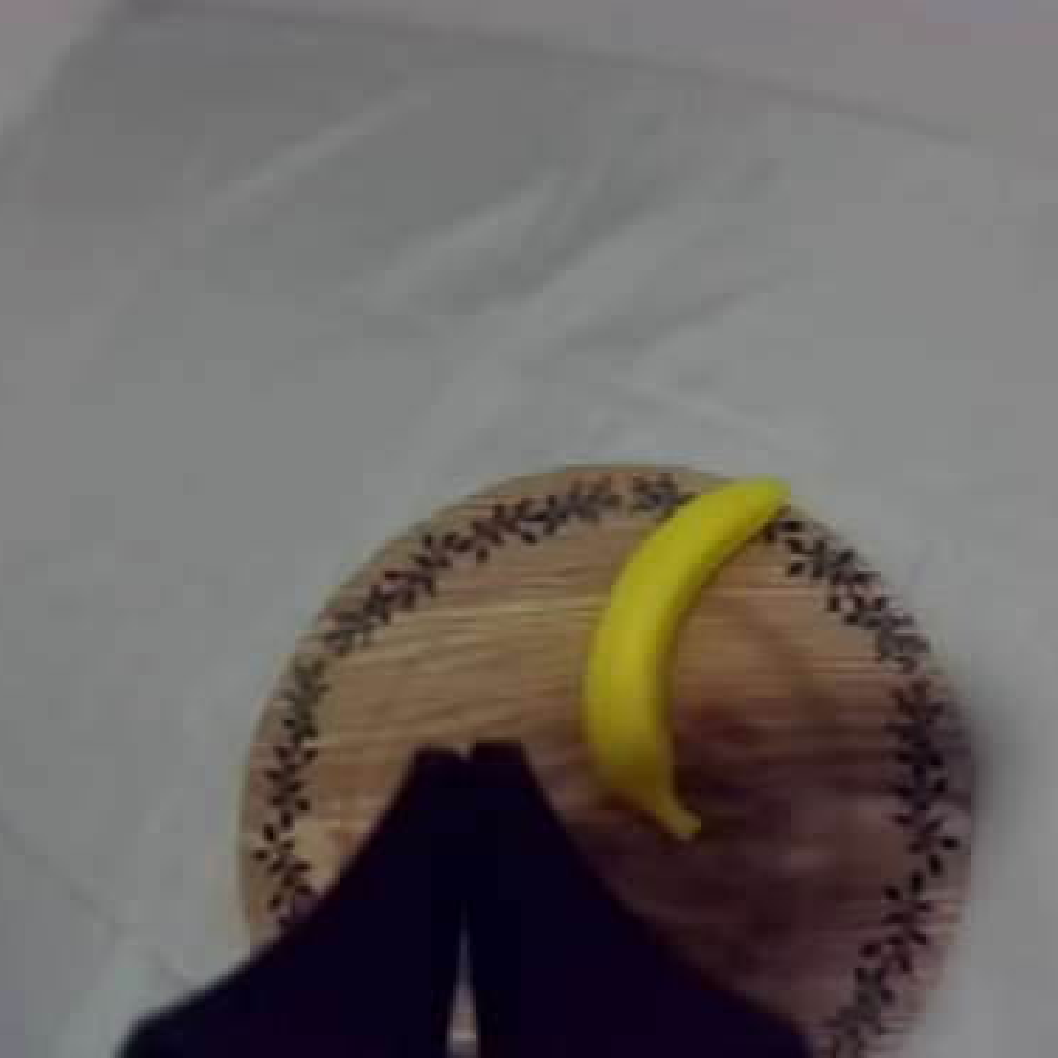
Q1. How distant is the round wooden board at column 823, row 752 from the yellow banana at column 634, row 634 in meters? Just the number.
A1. 0.09

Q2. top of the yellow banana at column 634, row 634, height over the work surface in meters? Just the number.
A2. 0.04

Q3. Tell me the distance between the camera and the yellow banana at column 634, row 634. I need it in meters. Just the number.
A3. 0.42

